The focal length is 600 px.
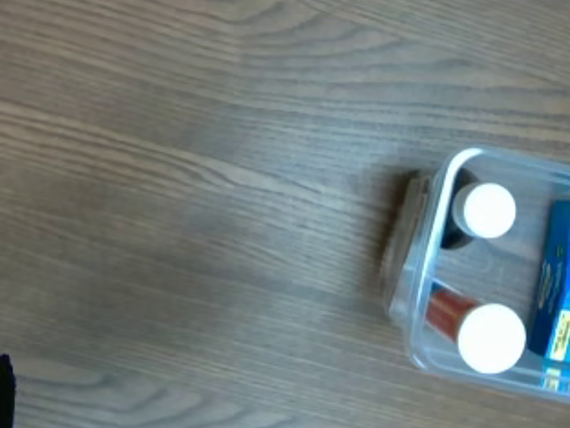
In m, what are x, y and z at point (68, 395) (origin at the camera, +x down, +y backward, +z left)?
(0.122, -0.408, 0.145)

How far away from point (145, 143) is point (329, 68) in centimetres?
14.0

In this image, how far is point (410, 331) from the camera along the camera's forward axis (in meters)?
0.332

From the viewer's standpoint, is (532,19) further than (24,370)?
Yes

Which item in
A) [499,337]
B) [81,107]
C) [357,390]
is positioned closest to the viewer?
[499,337]

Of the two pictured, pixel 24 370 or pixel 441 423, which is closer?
pixel 24 370

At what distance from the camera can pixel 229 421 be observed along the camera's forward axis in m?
0.420

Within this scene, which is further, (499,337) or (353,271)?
(353,271)

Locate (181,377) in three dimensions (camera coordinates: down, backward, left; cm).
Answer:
(11.2, -41.6, 7.0)

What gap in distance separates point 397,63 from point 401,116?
39 millimetres

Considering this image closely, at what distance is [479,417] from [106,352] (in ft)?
0.889

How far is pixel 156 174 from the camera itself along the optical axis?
40.9cm

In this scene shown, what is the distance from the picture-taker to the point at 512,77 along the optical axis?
1.428ft

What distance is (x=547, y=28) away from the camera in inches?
17.21

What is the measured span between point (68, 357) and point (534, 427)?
33.9 cm

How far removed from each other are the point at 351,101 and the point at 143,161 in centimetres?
15.2

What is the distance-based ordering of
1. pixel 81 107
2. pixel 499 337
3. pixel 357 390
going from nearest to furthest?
pixel 499 337 < pixel 81 107 < pixel 357 390

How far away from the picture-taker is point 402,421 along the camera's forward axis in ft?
1.424

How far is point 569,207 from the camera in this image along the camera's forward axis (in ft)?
1.356

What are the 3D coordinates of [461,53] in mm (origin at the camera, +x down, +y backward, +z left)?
(-118, -430, -131)

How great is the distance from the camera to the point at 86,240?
40.5cm

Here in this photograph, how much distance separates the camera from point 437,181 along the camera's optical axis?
1.111 ft

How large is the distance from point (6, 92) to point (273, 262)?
8.43 inches
